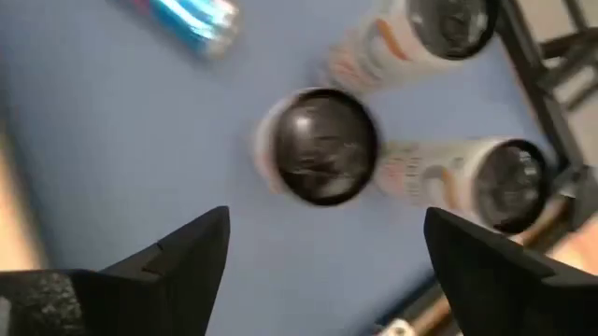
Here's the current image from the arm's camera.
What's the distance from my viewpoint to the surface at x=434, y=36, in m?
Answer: 0.146 m
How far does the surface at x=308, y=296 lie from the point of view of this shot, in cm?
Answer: 27.7 cm
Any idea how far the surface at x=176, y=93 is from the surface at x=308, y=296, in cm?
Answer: 21.6 cm
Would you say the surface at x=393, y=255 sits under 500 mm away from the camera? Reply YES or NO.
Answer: YES
